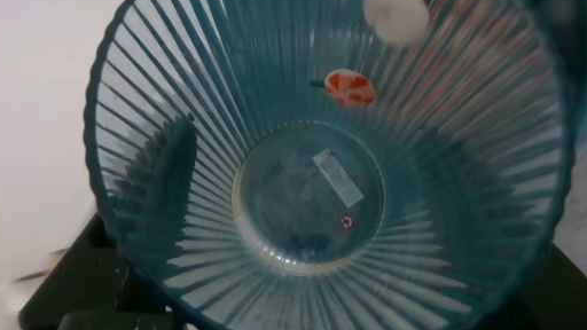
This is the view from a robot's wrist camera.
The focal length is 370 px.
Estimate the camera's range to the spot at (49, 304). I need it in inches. 2.5
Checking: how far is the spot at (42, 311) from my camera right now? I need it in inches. 2.5
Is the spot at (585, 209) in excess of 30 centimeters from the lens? nope
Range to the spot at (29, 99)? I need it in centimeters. 31.7
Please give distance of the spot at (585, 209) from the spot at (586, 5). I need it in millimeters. 117
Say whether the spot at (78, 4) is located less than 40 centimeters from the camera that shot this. yep
